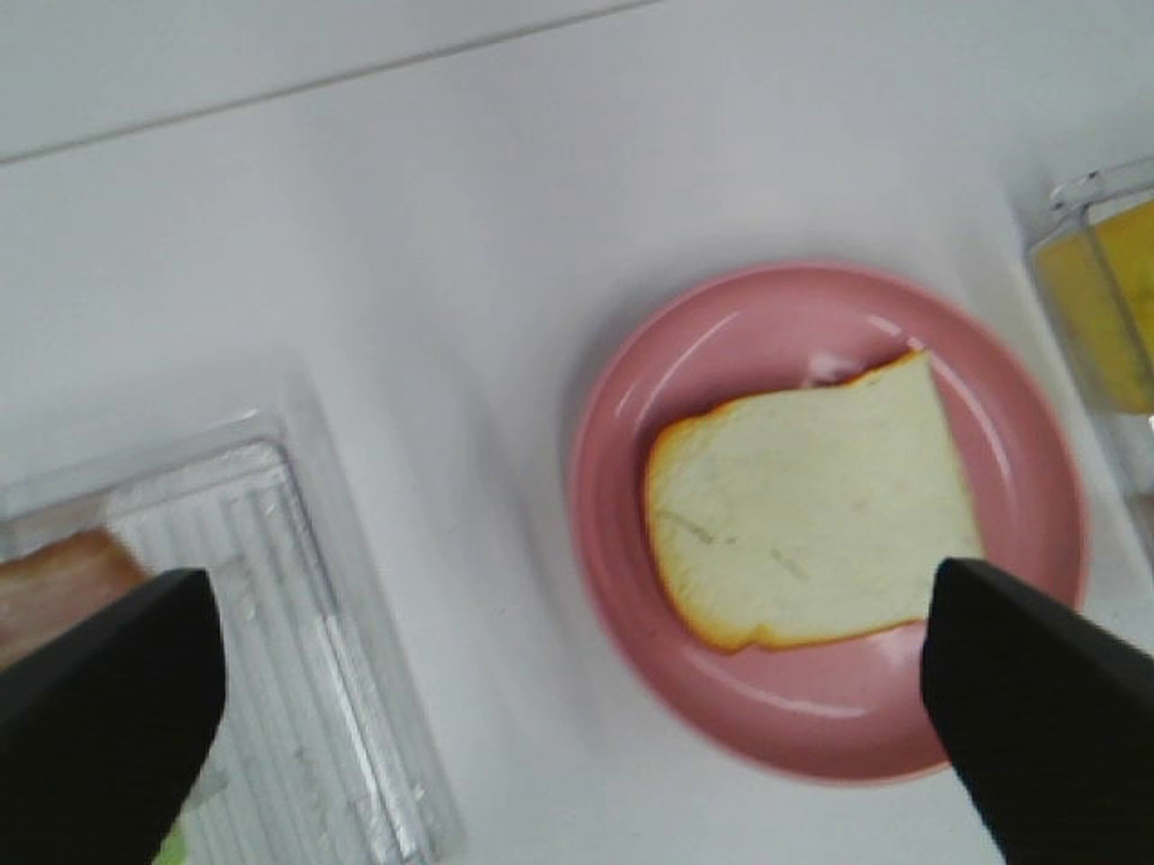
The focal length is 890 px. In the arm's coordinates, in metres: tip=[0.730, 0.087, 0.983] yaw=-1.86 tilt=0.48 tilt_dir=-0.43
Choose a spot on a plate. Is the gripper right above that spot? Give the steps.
Plate: pixel (832, 710)
Spot straight below the gripper: (512, 537)
Gap right in the picture ≈ 0.129 m
Gap up in the picture ≈ -0.066 m
Picture right, in the arm's axes = (cos(yaw), sin(yaw)) = (cos(-1.86), sin(-1.86)) = (-0.285, -0.958)
Picture up, in the arm's axes = (-sin(yaw), cos(yaw)) = (0.958, -0.285)
Move = gap right · picture right + gap up · picture up = 0.129 · (-0.285, -0.958) + (-0.066) · (0.958, -0.285) = (-0.100, -0.105) m
Goal = tip + move = (0.730, 0.087) + (-0.100, -0.105) = (0.630, -0.018) m
Distance to move = √((-0.100)² + (-0.105)²) = 0.145 m
Lined up (within 0.02 m)? 0.145 ≥ 0.02, so no
